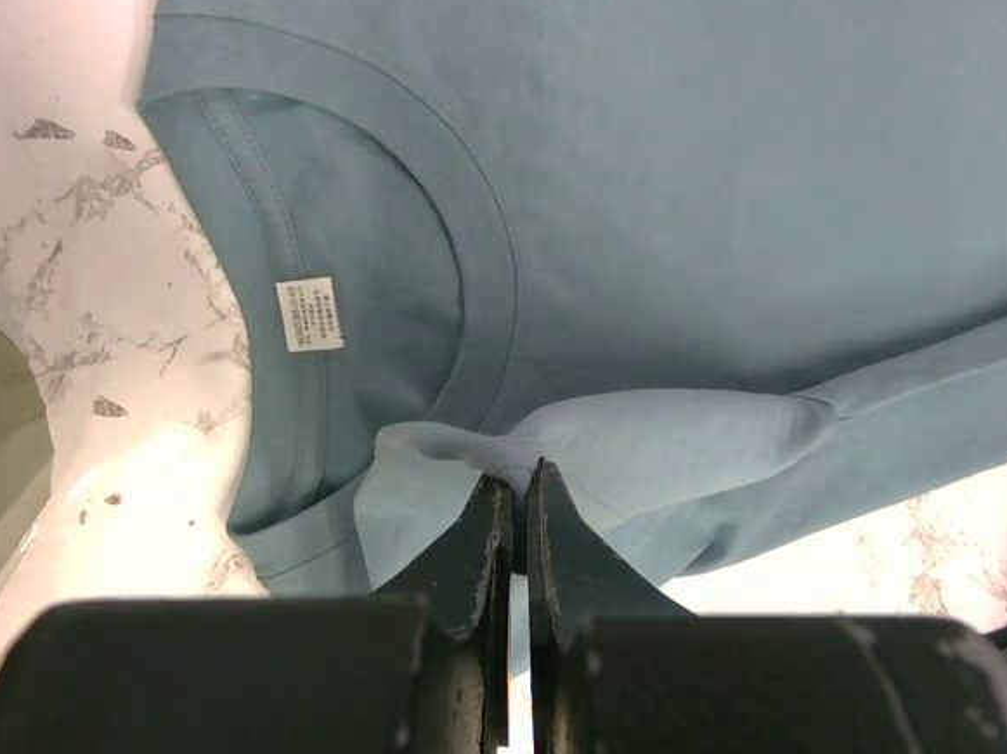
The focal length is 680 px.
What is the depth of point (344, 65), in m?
0.24
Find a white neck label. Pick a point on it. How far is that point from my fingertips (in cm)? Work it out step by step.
Where the fingertips would meet: at (522, 482), depth ≈ 14.9 cm
White neck label: at (309, 311), depth ≈ 25.2 cm
Forward = object depth - fingertip depth = 25.2 - 14.9 = 10.3 cm
Right of the fingertips ≈ -8.0 cm
Down from the fingertips ≈ -5.0 cm
Straight-line distance = √(forward² + right² + down²) = √(10.3² + (-8.0)² + (-5.0)²) = 14.0 cm
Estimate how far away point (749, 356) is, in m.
0.33
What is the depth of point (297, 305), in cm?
25.0
